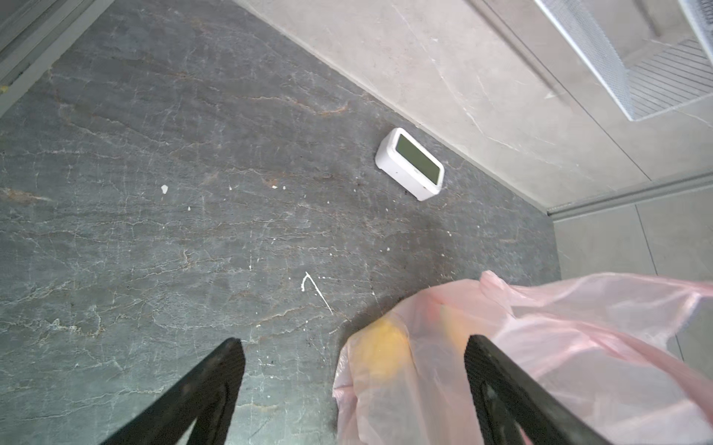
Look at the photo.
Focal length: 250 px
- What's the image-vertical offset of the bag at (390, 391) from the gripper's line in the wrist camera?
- 21.8 centimetres down
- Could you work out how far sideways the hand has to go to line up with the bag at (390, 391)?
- 4.1 centimetres right
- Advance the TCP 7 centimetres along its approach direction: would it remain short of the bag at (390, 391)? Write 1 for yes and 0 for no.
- 1
